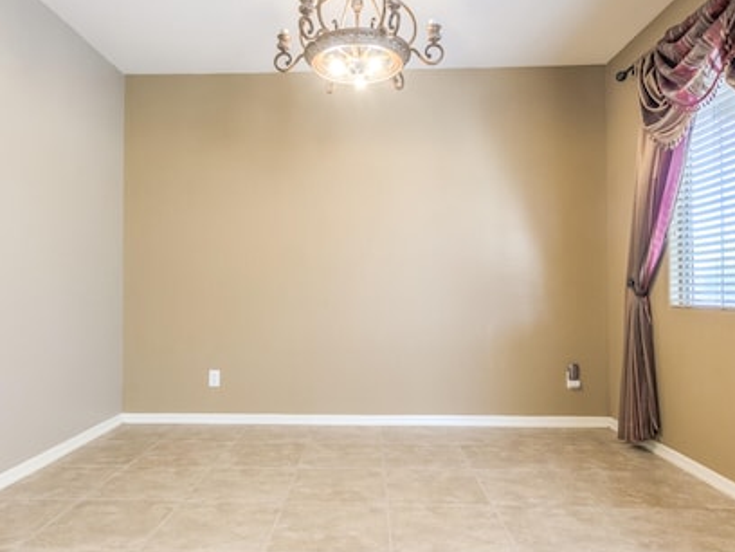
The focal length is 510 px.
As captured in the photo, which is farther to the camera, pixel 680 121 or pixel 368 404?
pixel 368 404

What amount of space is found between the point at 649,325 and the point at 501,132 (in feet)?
5.51

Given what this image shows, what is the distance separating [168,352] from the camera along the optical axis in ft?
12.6

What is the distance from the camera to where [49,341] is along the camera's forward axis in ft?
9.67

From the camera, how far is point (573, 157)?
12.7 feet

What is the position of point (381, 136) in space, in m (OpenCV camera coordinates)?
(0.09, -1.05, 3.86)

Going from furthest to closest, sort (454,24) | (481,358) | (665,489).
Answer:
(481,358), (454,24), (665,489)

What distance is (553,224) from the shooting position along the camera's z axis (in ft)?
12.7

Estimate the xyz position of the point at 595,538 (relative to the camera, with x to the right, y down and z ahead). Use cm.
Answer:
(93, 108, 214)

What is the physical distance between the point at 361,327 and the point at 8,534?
240 cm

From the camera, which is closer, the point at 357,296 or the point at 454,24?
the point at 454,24

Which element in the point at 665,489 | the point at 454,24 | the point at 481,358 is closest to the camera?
the point at 665,489

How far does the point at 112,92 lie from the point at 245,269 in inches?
64.0

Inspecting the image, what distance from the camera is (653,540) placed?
7.03ft

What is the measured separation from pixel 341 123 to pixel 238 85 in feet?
2.77

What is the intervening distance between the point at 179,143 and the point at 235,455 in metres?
2.34

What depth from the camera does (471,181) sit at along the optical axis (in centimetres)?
386

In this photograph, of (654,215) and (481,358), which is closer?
(654,215)

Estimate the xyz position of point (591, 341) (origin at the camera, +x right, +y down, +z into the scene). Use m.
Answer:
(1.64, 0.48, 3.84)

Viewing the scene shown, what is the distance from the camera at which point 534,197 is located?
3.87 metres

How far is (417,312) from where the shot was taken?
3.86m

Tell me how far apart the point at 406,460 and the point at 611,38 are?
3013mm

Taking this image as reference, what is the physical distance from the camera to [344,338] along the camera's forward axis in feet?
12.6
